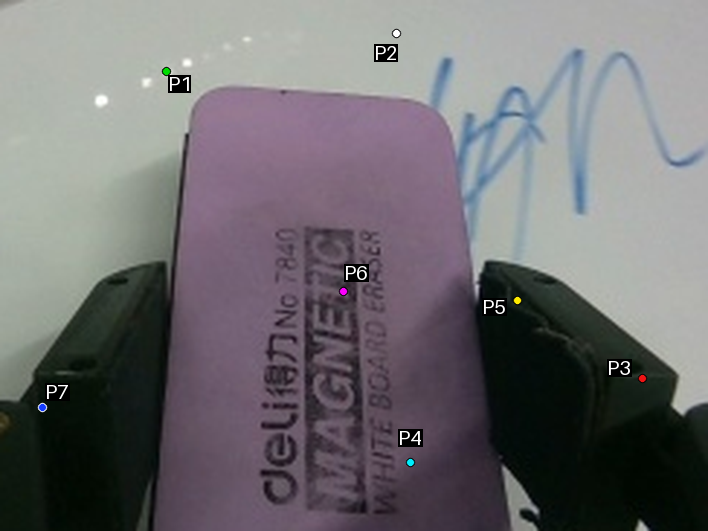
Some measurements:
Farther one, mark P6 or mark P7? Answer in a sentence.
Ranking mark P6 and mark P7 by depth, the farther comes out as mark P6.
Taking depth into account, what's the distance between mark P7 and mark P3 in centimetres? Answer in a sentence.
As the crow flies, mark P7 to mark P3 is 6.5 centimeters.
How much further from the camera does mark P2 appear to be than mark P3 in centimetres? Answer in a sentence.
The range offset of mark P2 beyond mark P3 is 10.9 centimeters.
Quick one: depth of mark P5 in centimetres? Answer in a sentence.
Mark P5 sits 8.9 centimeters from the camera.
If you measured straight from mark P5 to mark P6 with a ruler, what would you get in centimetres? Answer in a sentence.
From mark P5 to mark P6 it is 2.4 centimeters.
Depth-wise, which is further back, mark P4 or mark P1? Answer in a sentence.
Between mark P4 and mark P1, the one lying at greater depth is mark P1.
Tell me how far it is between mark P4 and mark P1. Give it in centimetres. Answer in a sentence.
From mark P4 to mark P1 it is 12.0 centimeters.
